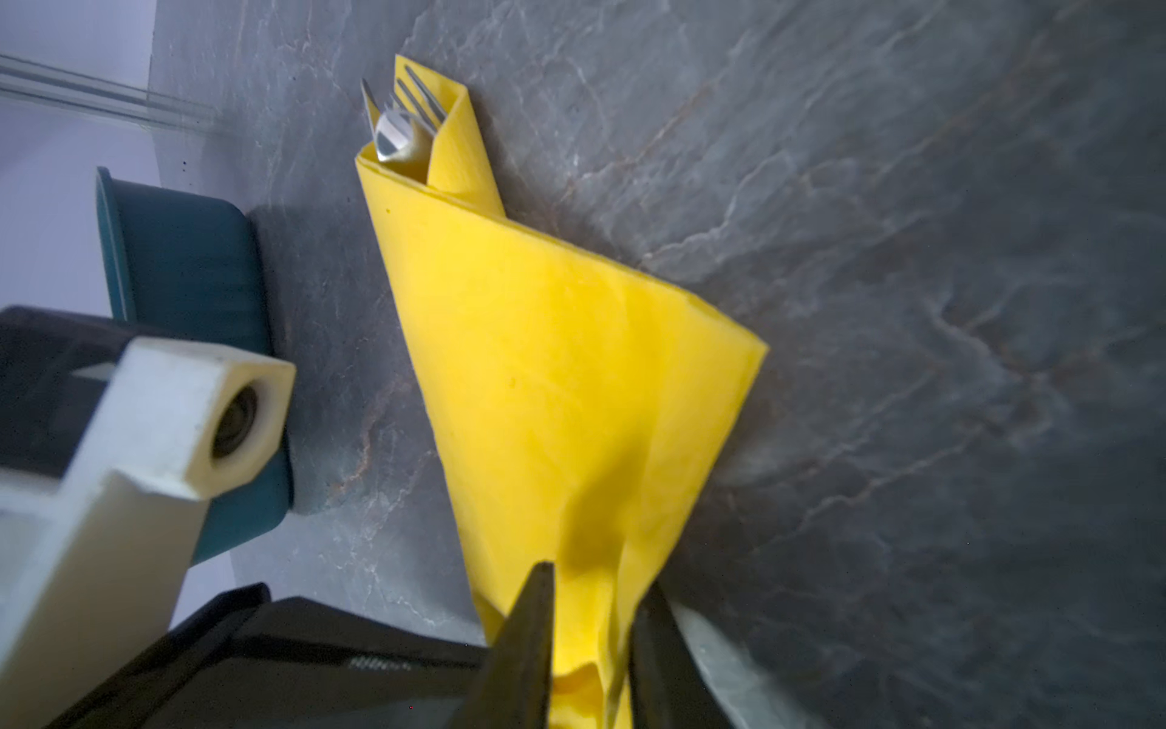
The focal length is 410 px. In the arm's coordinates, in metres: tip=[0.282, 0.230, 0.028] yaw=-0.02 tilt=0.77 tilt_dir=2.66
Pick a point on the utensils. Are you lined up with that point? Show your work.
Utensils: at (403, 123)
Where the gripper would land if it went straight down: (596, 574)
Gap right in the picture ≈ -0.069 m
Gap up in the picture ≈ 0.108 m
Picture right, in the arm's axes = (cos(yaw), sin(yaw)) = (cos(-0.02), sin(-0.02)) = (1.000, -0.020)
Picture up, in the arm's axes = (-sin(yaw), cos(yaw)) = (0.020, 1.000)
Move = gap right * picture right + gap up * picture up = -0.069 * (1.000, -0.020) + 0.108 * (0.020, 1.000) = (-0.067, 0.109) m
New position = tip + move = (0.282, 0.230) + (-0.067, 0.109) = (0.215, 0.339) m
Distance to move = sqrt((-0.067)^2 + 0.109^2) = 0.128 m
Lined up (within 0.02 m)? 0.128 >= 0.02, so no
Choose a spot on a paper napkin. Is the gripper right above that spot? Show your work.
Paper napkin: at (568, 378)
Where the gripper would land if it went straight down: (596, 574)
Gap right in the picture ≈ -0.009 m
Gap up in the picture ≈ 0.043 m
Picture right, in the arm's axes = (cos(yaw), sin(yaw)) = (cos(-0.02), sin(-0.02)) = (1.000, -0.020)
Picture up, in the arm's axes = (-sin(yaw), cos(yaw)) = (0.020, 1.000)
Move = gap right * picture right + gap up * picture up = -0.009 * (1.000, -0.020) + 0.043 * (0.020, 1.000) = (-0.008, 0.043) m
New position = tip + move = (0.282, 0.230) + (-0.008, 0.043) = (0.274, 0.273) m
Distance to move = sqrt((-0.008)^2 + 0.043^2) = 0.044 m
Lined up (within 0.02 m)? 0.044 >= 0.02, so no
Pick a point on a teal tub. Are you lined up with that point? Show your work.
Teal tub: at (189, 271)
Where the gripper would land if it went straight down: (596, 574)
Gap right in the picture ≈ -0.287 m
Gap up in the picture ≈ 0.069 m
Picture right, in the arm's axes = (cos(yaw), sin(yaw)) = (cos(-0.02), sin(-0.02)) = (1.000, -0.020)
Picture up, in the arm's axes = (-sin(yaw), cos(yaw)) = (0.020, 1.000)
Move = gap right * picture right + gap up * picture up = -0.287 * (1.000, -0.020) + 0.069 * (0.020, 1.000) = (-0.286, 0.075) m
New position = tip + move = (0.282, 0.230) + (-0.286, 0.075) = (-0.004, 0.305) m
Distance to move = sqrt((-0.286)^2 + 0.075^2) = 0.296 m
Lined up (within 0.02 m)? 0.296 >= 0.02, so no
